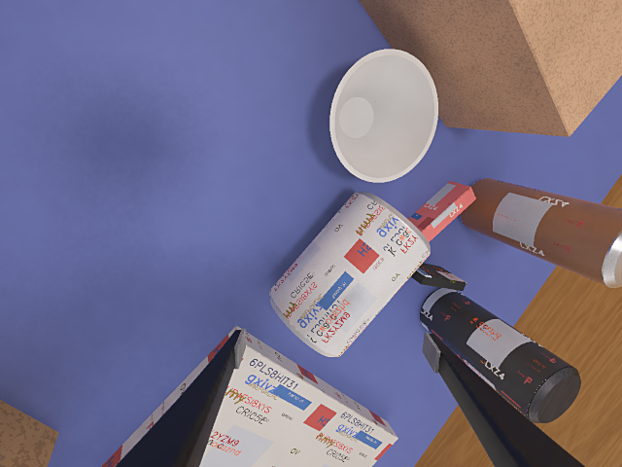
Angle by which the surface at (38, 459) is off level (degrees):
90 deg
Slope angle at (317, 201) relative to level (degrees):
0 deg
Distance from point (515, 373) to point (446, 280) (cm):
8.7 centimeters
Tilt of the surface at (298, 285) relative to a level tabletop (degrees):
72 deg
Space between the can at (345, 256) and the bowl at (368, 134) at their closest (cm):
0.9 centimeters
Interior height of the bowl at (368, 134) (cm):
4.2 centimeters
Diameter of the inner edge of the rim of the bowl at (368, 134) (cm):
7.7 centimeters
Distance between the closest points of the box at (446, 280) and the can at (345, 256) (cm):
2.9 centimeters
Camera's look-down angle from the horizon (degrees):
60 deg
